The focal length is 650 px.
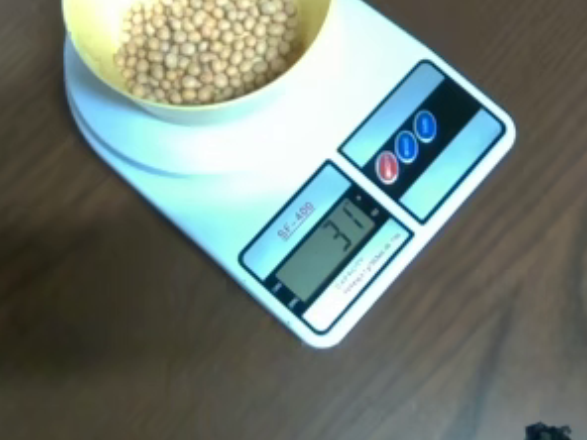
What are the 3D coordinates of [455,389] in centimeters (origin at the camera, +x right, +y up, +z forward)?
(7.5, -8.0, 31.0)

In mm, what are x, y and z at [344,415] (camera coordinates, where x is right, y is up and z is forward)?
(23, -93, 305)

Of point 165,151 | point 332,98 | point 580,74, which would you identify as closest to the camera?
point 165,151

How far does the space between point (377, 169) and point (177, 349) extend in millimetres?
133

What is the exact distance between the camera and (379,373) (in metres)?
0.31

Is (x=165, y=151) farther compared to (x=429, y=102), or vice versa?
(x=429, y=102)

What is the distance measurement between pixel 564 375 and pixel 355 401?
0.10 meters

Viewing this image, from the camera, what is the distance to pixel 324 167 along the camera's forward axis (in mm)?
319

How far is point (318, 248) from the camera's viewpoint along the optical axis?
311mm

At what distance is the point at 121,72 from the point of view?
306 millimetres

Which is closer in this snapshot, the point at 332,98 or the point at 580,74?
the point at 332,98

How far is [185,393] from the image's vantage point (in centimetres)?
30.7

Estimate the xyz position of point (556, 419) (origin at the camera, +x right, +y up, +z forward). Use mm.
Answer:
(121, -93, 307)

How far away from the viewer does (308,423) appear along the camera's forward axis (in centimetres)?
30.4

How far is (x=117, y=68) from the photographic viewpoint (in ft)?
1.00

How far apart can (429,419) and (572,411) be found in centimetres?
6.5

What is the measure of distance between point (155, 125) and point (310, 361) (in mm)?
135

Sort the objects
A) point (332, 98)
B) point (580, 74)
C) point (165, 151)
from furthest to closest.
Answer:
point (580, 74) > point (332, 98) > point (165, 151)

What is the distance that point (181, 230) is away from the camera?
1.087 feet

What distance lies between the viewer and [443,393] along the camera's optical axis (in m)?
0.31

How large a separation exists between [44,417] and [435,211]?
0.22 meters

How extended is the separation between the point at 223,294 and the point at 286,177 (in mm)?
66
